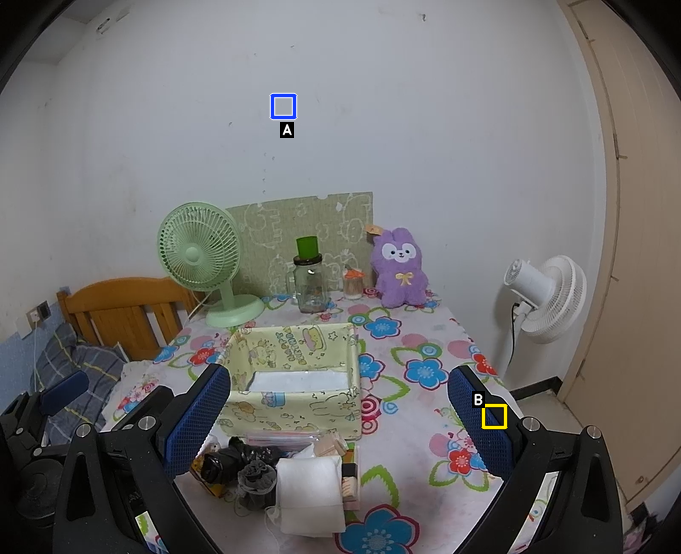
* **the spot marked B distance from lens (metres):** 0.069
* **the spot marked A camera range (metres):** 0.583
